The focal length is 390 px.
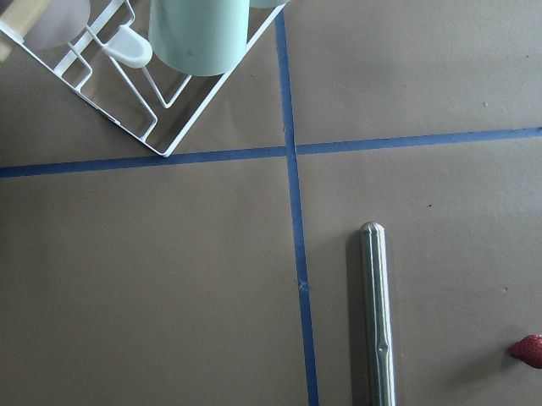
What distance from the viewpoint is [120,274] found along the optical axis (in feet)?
1.224

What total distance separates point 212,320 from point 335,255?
13.5 centimetres

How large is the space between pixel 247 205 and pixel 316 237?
74 millimetres

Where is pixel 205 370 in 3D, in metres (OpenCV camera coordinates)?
(-0.063, 0.158, 0.374)

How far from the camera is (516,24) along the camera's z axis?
1.351 feet

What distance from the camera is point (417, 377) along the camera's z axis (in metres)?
0.387

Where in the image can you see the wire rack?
(127,76)

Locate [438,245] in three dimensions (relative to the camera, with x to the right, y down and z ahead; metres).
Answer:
(0.167, 0.041, 0.395)

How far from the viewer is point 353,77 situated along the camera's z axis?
397 millimetres

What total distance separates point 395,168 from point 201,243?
0.674ft

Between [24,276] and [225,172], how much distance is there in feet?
0.693

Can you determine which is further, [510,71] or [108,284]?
[510,71]

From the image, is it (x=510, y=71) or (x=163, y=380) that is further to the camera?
(x=510, y=71)

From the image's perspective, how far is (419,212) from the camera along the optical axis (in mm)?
396

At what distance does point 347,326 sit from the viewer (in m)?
0.385

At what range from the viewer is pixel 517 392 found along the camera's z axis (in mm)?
393

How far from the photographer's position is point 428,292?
0.392 meters
